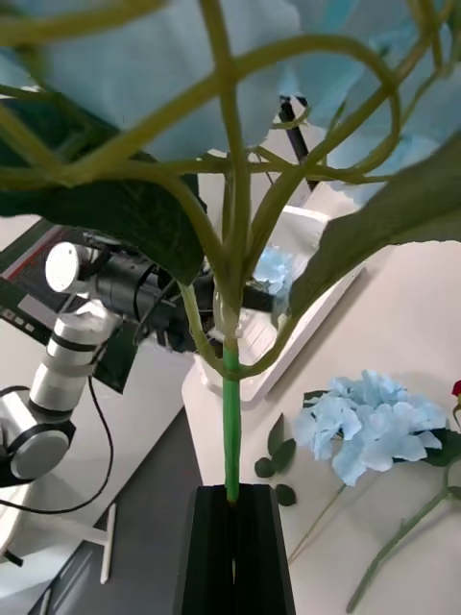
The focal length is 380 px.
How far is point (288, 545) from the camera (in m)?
0.493
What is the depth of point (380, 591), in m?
0.372
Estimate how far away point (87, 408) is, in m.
2.547
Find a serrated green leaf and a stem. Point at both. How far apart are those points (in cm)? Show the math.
Serrated green leaf: at (278, 434), depth ≈ 61.9 cm
Stem: at (408, 526), depth ≈ 38.1 cm
Offset in the image plane ≈ 10.2 cm
Depth offset = 61.9 − 38.1 = 23.8 cm
Straight-line distance = √(offset in the image plane² + depth offset²) = √(10.2² + 23.8²) = 25.9 cm
